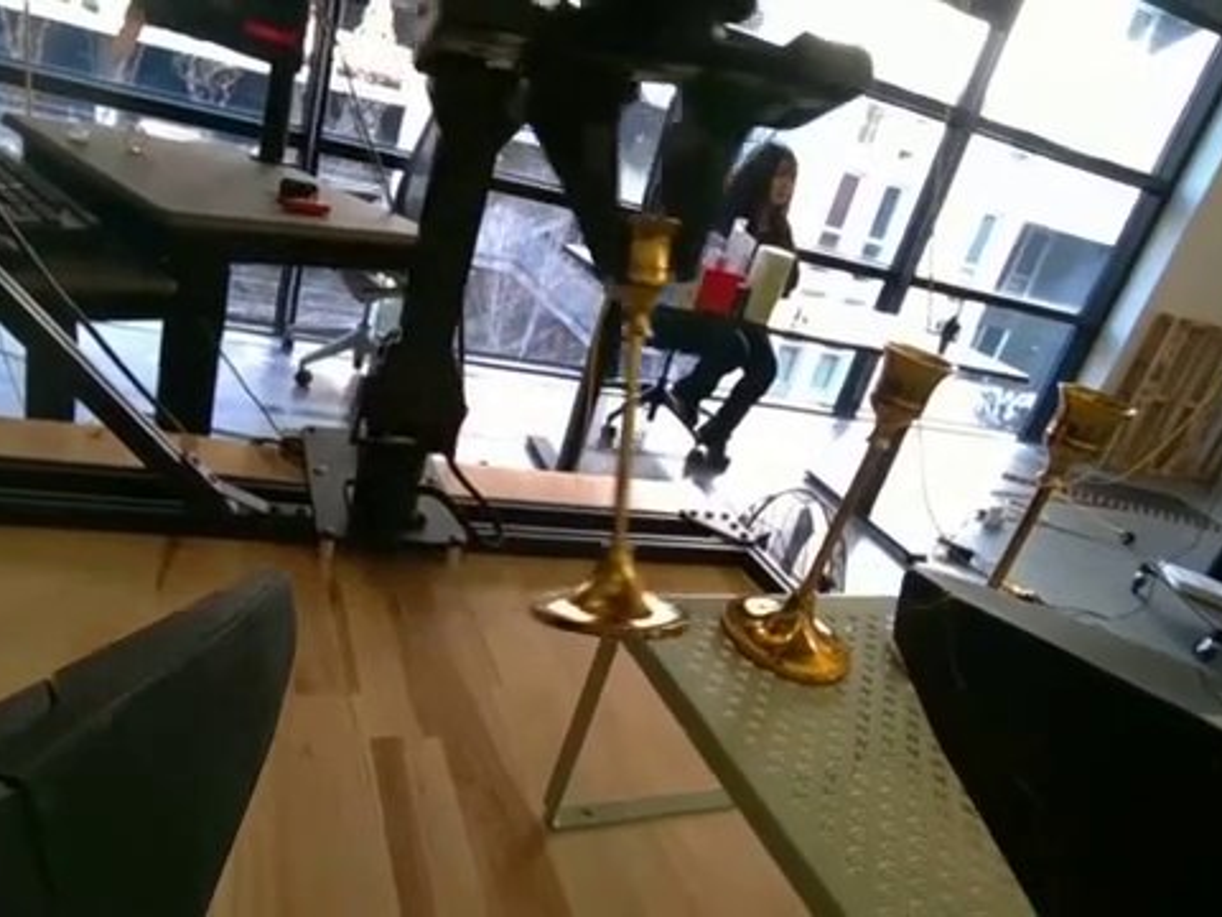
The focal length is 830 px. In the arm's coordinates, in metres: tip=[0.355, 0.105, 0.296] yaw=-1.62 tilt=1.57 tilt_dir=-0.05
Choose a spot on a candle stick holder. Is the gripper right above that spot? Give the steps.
Candle stick holder: at (1088, 421)
Where the gripper would land: below the image
Error right in the image ≈ 0.250 m
Error up in the image ≈ 0.264 m
Image right, in the arm's axes = (cos(yaw), sin(yaw)) = (cos(-1.62), sin(-1.62)) = (-0.049, -0.999)
Image up, in the arm's axes = (-sin(yaw), cos(yaw)) = (0.999, -0.049)
Move = error right × image right + error up × image up = 0.250 × (-0.049, -0.999) + 0.264 × (0.999, -0.049) = (0.251, -0.263) m
Target = tip + move = (0.355, 0.105) + (0.251, -0.263) = (0.606, -0.158) m
Distance to move = √(0.251² + (-0.263)²) = 0.364 m
Lined up (within 0.02 m)? 0.364 ≥ 0.02, so no
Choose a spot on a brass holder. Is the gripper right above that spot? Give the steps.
Brass holder: at (782, 638)
Where the gripper would land: below the image
Error right in the image ≈ 0.143 m
Error up in the image ≈ 0.256 m
Image right, in the arm's axes = (cos(yaw), sin(yaw)) = (cos(-1.62), sin(-1.62)) = (-0.049, -0.999)
Image up, in the arm's axes = (-sin(yaw), cos(yaw)) = (0.999, -0.049)
Move = error right × image right + error up × image up = 0.143 × (-0.049, -0.999) + 0.256 × (0.999, -0.049) = (0.249, -0.155) m
Target = tip + move = (0.355, 0.105) + (0.249, -0.155) = (0.604, -0.050) m
Distance to move = √(0.249² + (-0.155)²) = 0.293 m
Lined up (within 0.02 m)? 0.293 ≥ 0.02, so no
